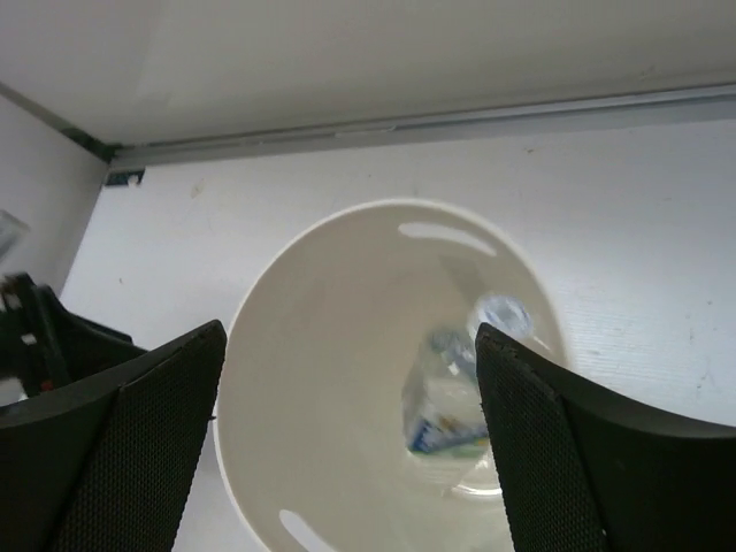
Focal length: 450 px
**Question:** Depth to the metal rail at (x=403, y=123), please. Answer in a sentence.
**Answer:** The depth is 58.8cm.

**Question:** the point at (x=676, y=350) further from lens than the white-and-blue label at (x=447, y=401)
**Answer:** yes

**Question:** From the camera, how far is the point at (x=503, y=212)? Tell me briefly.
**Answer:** Close to 47.8cm.

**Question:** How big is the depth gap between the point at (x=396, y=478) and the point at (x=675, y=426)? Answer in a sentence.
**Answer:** It's 28.6cm deeper.

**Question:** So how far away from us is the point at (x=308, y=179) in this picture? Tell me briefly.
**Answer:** Approximately 61.7cm.

